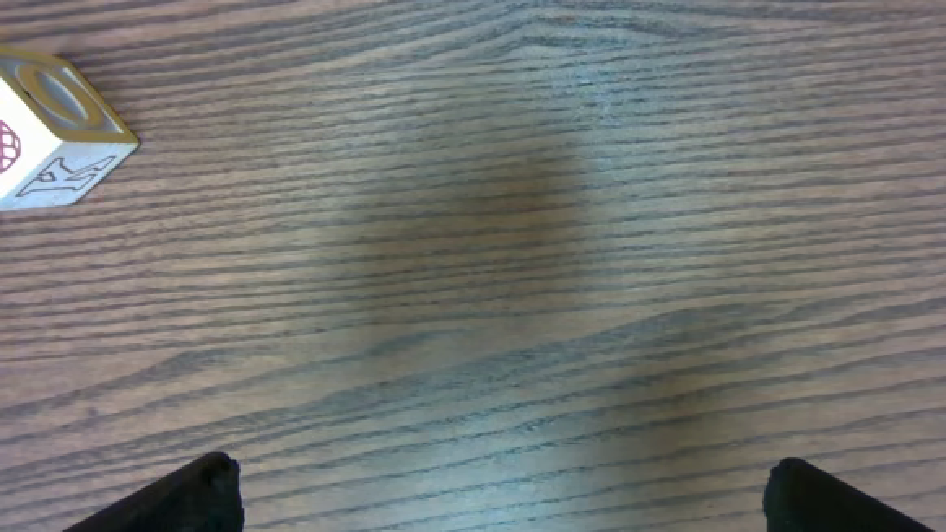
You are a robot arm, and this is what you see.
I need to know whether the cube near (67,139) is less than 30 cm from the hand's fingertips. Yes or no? Yes
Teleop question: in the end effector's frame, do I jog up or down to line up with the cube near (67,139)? Up
